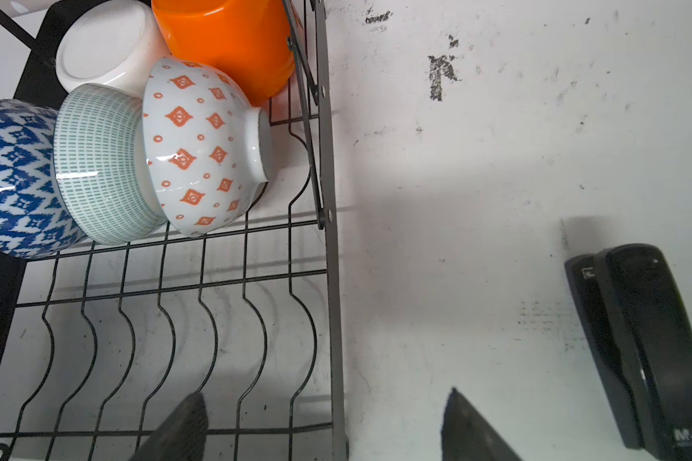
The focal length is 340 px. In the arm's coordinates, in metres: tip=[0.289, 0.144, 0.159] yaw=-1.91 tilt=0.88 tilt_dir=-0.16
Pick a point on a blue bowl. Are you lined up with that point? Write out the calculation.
Blue bowl: pixel (5, 186)
Going straight down, the gripper lands at: (367, 385)
Error right in the picture ~ -0.220 m
Error up in the picture ~ 0.115 m
Picture right, in the arm's axes = (cos(yaw), sin(yaw)) = (cos(-1.91), sin(-1.91)) = (-0.333, -0.943)
Picture up, in the arm's axes = (-sin(yaw), cos(yaw)) = (0.943, -0.333)
Move = error right * picture right + error up * picture up = -0.220 * (-0.333, -0.943) + 0.115 * (0.943, -0.333) = (0.182, 0.169) m
New position = tip + move = (0.289, 0.144) + (0.182, 0.169) = (0.471, 0.313) m
Distance to move = sqrt(0.182**2 + 0.169**2) = 0.248 m
Lined up (within 0.02 m)? 0.248 >= 0.02, so no
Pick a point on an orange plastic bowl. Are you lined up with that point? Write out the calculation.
Orange plastic bowl: pixel (217, 3)
Going straight down, the gripper lands at: (367, 385)
Error right in the picture ~ -0.082 m
Error up in the picture ~ 0.234 m
Picture right, in the arm's axes = (cos(yaw), sin(yaw)) = (cos(-1.91), sin(-1.91)) = (-0.333, -0.943)
Picture up, in the arm's axes = (-sin(yaw), cos(yaw)) = (0.943, -0.333)
Move = error right * picture right + error up * picture up = -0.082 * (-0.333, -0.943) + 0.234 * (0.943, -0.333) = (0.248, -0.001) m
New position = tip + move = (0.289, 0.144) + (0.248, -0.001) = (0.537, 0.143) m
Distance to move = sqrt(0.248**2 + (-0.001)**2) = 0.248 m
Lined up (within 0.02 m)? 0.248 >= 0.02, so no
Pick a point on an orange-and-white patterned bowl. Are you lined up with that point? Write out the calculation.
Orange-and-white patterned bowl: pixel (207, 138)
Going straight down, the gripper lands at: (367, 385)
Error right in the picture ~ -0.075 m
Error up in the picture ~ 0.126 m
Picture right, in the arm's axes = (cos(yaw), sin(yaw)) = (cos(-1.91), sin(-1.91)) = (-0.333, -0.943)
Picture up, in the arm's axes = (-sin(yaw), cos(yaw)) = (0.943, -0.333)
Move = error right * picture right + error up * picture up = -0.075 * (-0.333, -0.943) + 0.126 * (0.943, -0.333) = (0.144, 0.029) m
New position = tip + move = (0.289, 0.144) + (0.144, 0.029) = (0.433, 0.173) m
Distance to move = sqrt(0.144**2 + 0.029**2) = 0.147 m
Lined up (within 0.02 m)? 0.147 >= 0.02, so no
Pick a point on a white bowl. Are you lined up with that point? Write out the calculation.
White bowl: pixel (111, 45)
Going straight down, the gripper lands at: (367, 385)
Error right in the picture ~ -0.199 m
Error up in the picture ~ 0.254 m
Picture right, in the arm's axes = (cos(yaw), sin(yaw)) = (cos(-1.91), sin(-1.91)) = (-0.333, -0.943)
Picture up, in the arm's axes = (-sin(yaw), cos(yaw)) = (0.943, -0.333)
Move = error right * picture right + error up * picture up = -0.199 * (-0.333, -0.943) + 0.254 * (0.943, -0.333) = (0.306, 0.103) m
New position = tip + move = (0.289, 0.144) + (0.306, 0.103) = (0.595, 0.247) m
Distance to move = sqrt(0.306**2 + 0.103**2) = 0.323 m
Lined up (within 0.02 m)? 0.323 >= 0.02, so no
